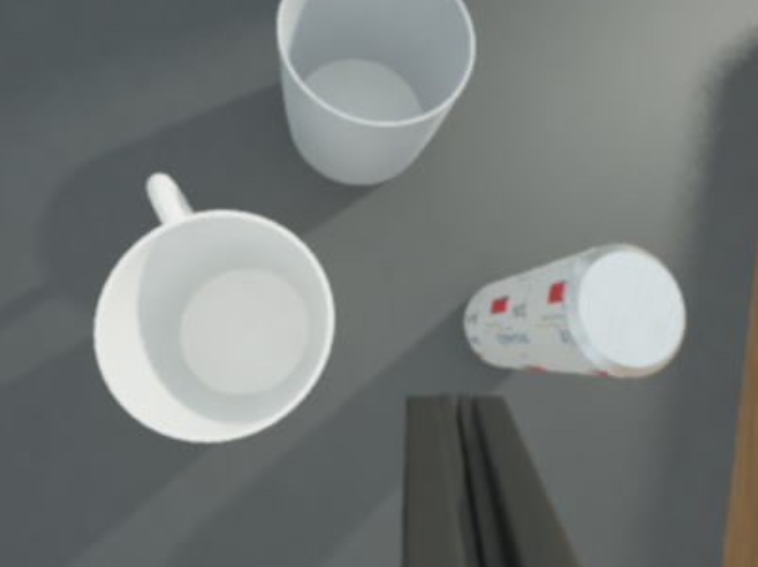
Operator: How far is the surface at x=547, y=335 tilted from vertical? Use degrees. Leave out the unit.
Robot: 0
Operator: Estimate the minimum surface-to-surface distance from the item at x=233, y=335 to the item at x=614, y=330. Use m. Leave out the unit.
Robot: 0.088
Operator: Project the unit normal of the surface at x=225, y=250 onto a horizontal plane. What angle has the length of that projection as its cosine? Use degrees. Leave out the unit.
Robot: 5
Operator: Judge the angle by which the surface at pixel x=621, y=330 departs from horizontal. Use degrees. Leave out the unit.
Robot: 0
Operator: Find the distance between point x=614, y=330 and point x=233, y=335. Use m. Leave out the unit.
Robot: 0.205
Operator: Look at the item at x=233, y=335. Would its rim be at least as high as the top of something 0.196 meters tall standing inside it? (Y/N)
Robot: N
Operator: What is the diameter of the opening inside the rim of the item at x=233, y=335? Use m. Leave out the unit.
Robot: 0.087
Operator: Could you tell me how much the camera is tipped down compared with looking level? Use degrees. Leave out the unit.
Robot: 79
